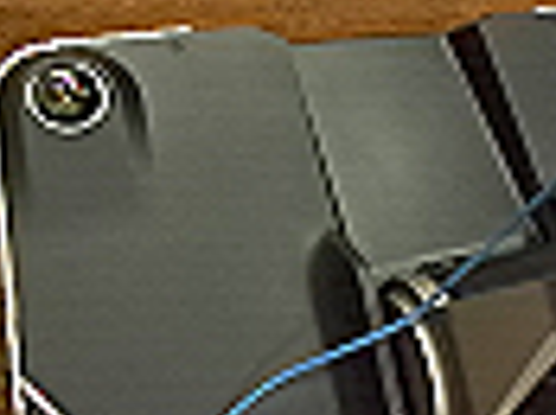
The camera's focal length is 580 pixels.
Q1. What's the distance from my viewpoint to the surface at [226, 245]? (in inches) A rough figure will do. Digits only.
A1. 17

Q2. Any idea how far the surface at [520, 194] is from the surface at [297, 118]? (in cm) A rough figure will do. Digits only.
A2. 21

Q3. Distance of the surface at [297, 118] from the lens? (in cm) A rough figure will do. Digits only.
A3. 47

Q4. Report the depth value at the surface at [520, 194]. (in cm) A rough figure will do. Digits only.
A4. 50

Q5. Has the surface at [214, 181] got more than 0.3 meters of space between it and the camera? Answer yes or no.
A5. yes

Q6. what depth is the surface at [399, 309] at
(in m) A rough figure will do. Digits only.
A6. 0.36

